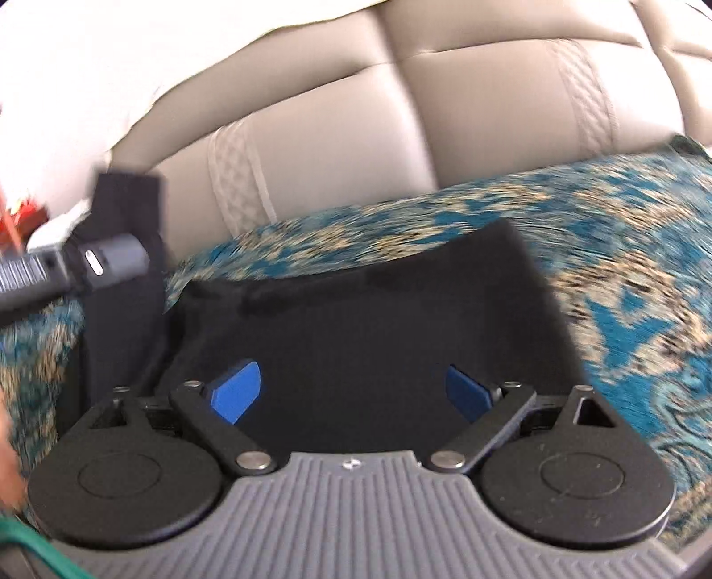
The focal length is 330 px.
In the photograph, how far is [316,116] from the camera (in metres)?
0.515

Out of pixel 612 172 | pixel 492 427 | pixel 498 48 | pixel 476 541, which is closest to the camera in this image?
pixel 476 541

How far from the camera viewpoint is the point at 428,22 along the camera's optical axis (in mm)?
464

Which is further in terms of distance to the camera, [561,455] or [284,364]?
[284,364]

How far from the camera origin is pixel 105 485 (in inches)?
1.55

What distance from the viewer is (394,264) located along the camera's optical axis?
0.259 meters

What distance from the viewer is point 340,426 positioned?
181 mm

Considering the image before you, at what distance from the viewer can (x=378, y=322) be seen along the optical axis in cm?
22.8

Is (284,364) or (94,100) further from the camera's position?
(94,100)

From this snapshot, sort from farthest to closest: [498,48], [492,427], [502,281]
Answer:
[498,48] > [502,281] > [492,427]

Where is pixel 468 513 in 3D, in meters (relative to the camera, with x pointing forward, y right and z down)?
(0.042, 0.018, 0.036)

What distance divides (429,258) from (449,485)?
0.208m

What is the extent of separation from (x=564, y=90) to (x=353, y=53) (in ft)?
1.288

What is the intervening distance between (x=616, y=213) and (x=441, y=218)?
0.635 feet

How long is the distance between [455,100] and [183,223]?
21.95 inches

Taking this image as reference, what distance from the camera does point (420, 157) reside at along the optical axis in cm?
53.0

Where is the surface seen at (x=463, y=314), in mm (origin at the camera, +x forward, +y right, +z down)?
(205, 69, 16)

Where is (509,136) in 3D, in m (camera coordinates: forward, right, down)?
(0.480, 0.261, -0.258)

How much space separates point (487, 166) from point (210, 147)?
507 mm

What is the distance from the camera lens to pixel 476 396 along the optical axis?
96mm

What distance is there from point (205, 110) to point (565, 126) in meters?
0.680

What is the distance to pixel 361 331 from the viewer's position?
0.228 meters

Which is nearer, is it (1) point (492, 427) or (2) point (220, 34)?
(1) point (492, 427)
